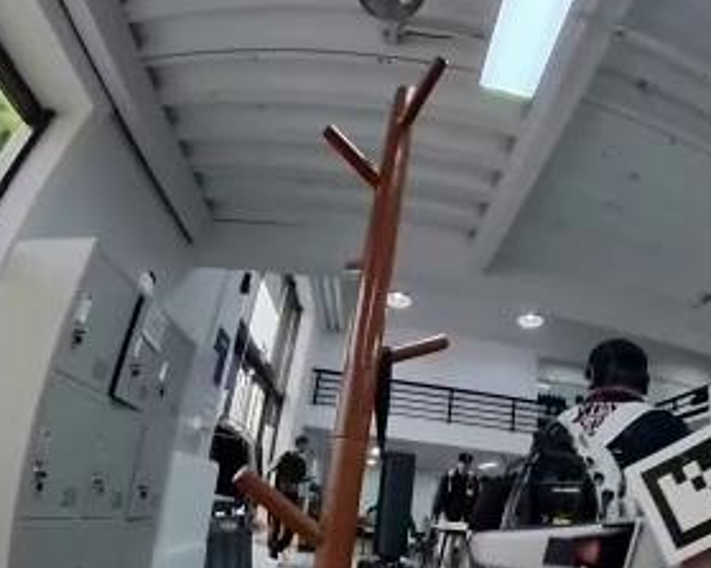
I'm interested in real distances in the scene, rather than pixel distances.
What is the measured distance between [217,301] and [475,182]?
2164mm

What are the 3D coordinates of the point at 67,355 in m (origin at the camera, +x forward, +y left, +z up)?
(1.073, 0.901, -0.158)

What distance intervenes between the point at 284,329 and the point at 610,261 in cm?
380.3

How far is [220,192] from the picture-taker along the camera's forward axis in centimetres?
255.8

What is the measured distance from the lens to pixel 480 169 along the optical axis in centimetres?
211.7

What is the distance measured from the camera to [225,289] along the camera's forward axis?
3335 millimetres

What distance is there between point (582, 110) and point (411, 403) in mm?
4005

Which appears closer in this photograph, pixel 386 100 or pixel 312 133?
pixel 386 100

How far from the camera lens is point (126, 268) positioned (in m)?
2.007

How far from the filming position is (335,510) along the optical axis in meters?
0.283

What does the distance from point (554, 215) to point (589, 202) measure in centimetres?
22.7

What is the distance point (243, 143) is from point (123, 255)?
0.870 metres

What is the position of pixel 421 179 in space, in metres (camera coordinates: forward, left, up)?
(2.264, -0.363, 0.601)

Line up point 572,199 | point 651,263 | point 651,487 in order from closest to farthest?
point 651,487
point 572,199
point 651,263

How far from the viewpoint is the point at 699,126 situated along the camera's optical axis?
148.4 centimetres

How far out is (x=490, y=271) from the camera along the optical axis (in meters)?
2.590

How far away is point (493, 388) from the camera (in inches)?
191.36

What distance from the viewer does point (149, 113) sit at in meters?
1.918

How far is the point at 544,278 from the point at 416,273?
0.914 m

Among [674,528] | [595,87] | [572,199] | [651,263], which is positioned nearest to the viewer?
[674,528]

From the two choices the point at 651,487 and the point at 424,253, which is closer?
the point at 651,487

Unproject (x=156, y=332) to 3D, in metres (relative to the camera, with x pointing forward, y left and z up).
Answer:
(1.557, 0.832, -0.162)

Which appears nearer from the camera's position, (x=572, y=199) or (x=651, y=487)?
(x=651, y=487)
